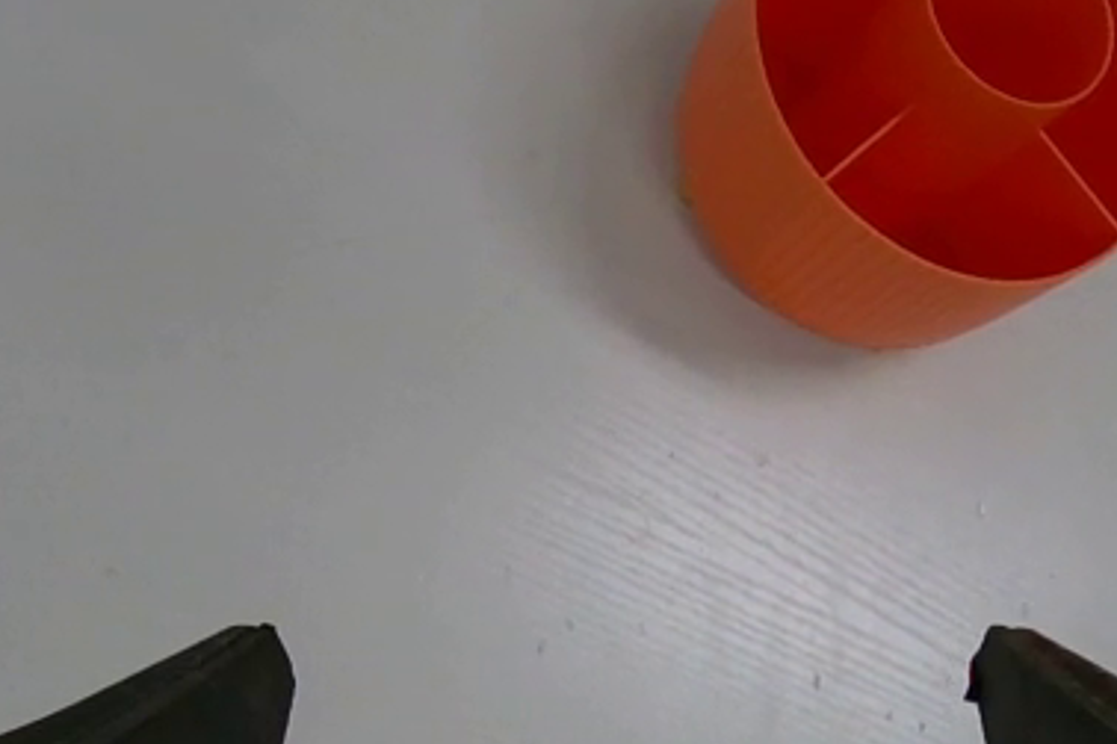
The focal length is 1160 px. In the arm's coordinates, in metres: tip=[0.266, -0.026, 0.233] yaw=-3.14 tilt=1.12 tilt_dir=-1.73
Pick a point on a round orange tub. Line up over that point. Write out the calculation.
Round orange tub: at (926, 101)
Spot straight below the gripper: (434, 720)
Error right in the image ≈ 0.120 m
Error up in the image ≈ 0.172 m
Image right, in the arm's axes = (cos(yaw), sin(yaw)) = (cos(-3.14), sin(-3.14)) = (-1.000, -0.002)
Image up, in the arm's axes = (-sin(yaw), cos(yaw)) = (0.002, -1.000)
Move = error right × image right + error up × image up = 0.120 × (-1.000, -0.002) + 0.172 × (0.002, -1.000) = (-0.120, -0.172) m
Target = tip + move = (0.266, -0.026) + (-0.120, -0.172) = (0.146, -0.198) m
Distance to move = √((-0.120)² + (-0.172)²) = 0.210 m
Lined up already (within 0.02 m)? 0.210 ≥ 0.02, so no
